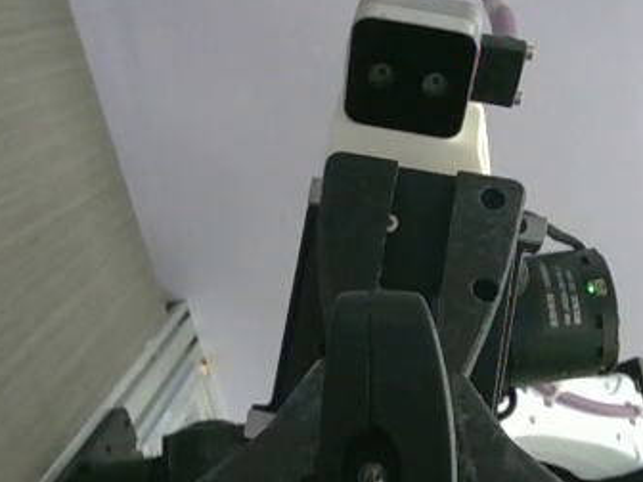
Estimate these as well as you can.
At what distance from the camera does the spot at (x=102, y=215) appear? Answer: 76.5 cm
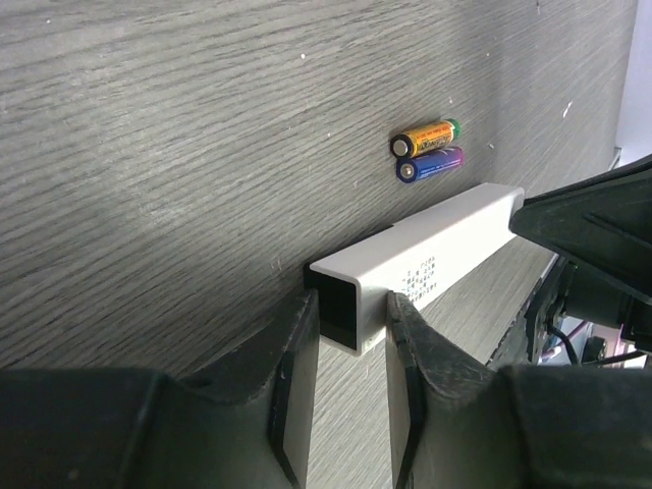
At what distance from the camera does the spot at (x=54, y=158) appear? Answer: 8.8 cm
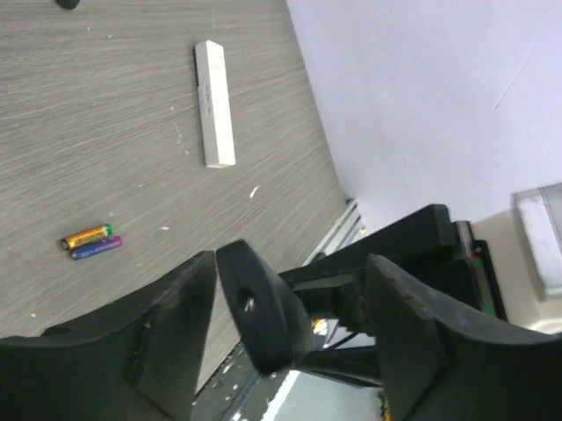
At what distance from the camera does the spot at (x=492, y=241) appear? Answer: 18.4 cm
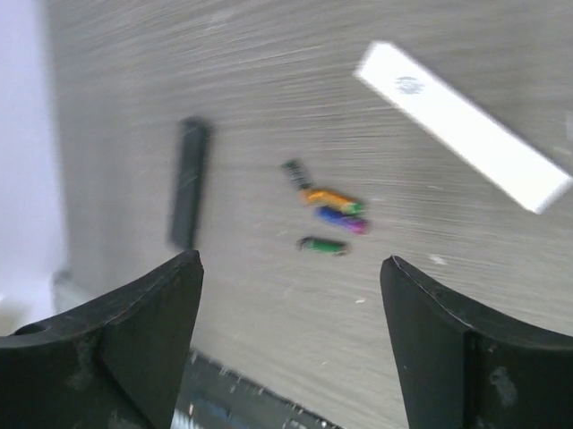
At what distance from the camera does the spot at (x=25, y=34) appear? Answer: 66.2 cm
